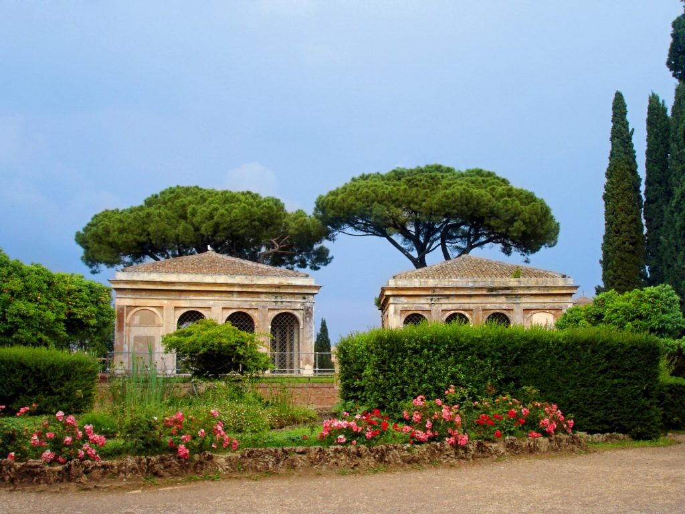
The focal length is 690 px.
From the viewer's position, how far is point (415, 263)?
164 feet

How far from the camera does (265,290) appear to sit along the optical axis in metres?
34.3

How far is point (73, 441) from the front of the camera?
1059 centimetres

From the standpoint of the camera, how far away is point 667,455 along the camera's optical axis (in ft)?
45.0

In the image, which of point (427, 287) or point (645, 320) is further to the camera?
point (427, 287)

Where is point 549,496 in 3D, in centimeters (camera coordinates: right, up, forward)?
(284, -328, 945)

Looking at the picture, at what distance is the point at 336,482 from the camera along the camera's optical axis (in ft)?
34.4

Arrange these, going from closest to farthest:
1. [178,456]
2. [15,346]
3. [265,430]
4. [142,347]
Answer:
[178,456], [265,430], [15,346], [142,347]

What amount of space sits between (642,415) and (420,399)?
5.90 meters

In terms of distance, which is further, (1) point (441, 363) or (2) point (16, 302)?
(2) point (16, 302)

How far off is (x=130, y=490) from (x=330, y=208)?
135 ft

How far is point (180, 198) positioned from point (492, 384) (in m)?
39.5

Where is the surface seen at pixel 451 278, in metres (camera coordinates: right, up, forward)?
(5.69, -1.10, 36.06)

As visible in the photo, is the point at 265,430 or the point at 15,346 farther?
the point at 15,346

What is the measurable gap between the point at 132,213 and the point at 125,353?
75.9 feet

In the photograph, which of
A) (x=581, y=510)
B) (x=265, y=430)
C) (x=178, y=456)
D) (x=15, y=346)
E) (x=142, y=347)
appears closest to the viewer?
(x=581, y=510)

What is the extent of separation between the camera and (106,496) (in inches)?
377

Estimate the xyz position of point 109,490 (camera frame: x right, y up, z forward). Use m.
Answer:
(-3.37, -3.38, 9.95)

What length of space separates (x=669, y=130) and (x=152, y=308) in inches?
1078

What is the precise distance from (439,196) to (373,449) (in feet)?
121

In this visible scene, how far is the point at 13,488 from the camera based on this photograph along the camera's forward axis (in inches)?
393

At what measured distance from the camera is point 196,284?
110ft

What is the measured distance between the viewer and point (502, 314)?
3616cm
